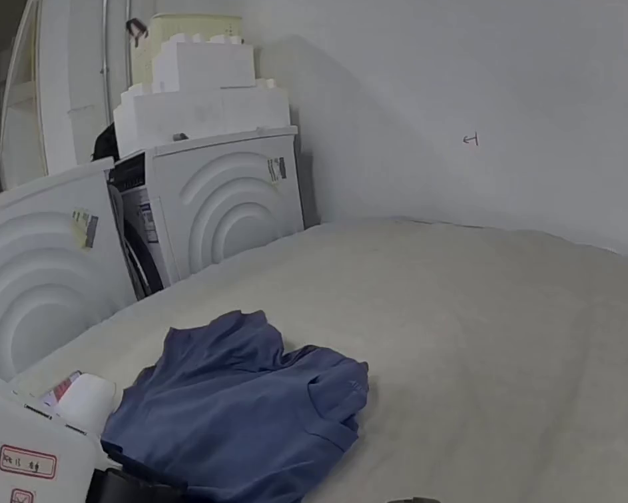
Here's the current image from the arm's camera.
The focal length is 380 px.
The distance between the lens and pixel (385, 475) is 25.8 centimetres.
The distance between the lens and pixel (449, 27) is 98.7 centimetres.
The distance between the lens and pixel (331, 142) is 138.9 centimetres.
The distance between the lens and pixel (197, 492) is 26.4 centimetres.
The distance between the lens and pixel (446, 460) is 25.6 centimetres.
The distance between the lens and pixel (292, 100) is 147.0 centimetres.
